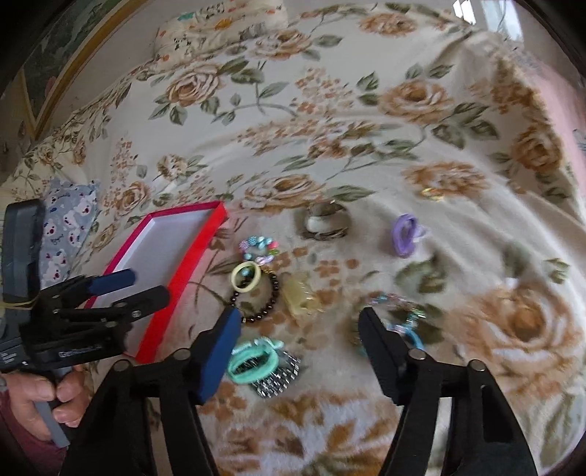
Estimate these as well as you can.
### Is the point at <273, 153> in excess of 23 cm from the lens?
Yes

### is the point at <113, 194> behind the point at <342, 311> depth-wise
Yes

### What depth does the camera see the point at <471, 219> at (cm)? Tell me briefly.
Roughly 21.1 cm.

### hey which is further back, the point at <136, 182> or the point at <425, 304>
Tell me briefly.
The point at <136, 182> lies farther out.

### Please tell me the depth of the point at <282, 192> as seen from the camera. (in cm) Tell me briefly.
I'd estimate 35.0 cm.

